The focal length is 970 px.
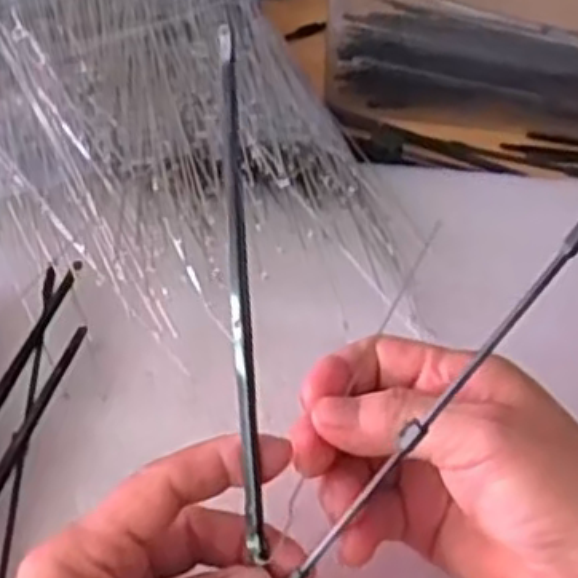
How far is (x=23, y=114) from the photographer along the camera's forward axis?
454mm

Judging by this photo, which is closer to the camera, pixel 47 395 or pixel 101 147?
pixel 47 395

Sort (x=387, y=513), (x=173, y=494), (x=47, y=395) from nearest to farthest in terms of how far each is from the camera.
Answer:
(x=173, y=494) < (x=387, y=513) < (x=47, y=395)

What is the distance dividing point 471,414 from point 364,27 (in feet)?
1.010

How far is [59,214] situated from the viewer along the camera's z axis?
430 millimetres

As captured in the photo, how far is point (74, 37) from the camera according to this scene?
1.583 feet

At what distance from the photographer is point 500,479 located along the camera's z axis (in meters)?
0.303

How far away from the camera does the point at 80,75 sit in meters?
0.466

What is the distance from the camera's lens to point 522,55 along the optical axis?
54.1 cm

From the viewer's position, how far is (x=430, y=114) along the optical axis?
54.3 centimetres

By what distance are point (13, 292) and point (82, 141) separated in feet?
0.262

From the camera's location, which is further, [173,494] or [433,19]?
[433,19]

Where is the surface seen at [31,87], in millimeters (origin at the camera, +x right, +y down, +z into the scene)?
(-124, -97, 463)

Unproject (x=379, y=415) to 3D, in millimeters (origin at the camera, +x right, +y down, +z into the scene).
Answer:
(30, 42, 325)

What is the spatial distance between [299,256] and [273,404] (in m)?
0.079

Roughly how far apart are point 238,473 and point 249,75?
0.778 ft

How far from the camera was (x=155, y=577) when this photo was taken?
31.5 centimetres

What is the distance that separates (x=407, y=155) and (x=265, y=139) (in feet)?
0.327

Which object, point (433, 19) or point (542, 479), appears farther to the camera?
point (433, 19)

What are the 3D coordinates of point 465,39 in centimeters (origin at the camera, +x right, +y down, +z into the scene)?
(9.9, -14.0, 55.2)

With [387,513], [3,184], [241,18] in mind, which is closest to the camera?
[387,513]

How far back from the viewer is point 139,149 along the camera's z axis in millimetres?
438

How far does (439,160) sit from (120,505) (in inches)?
11.49
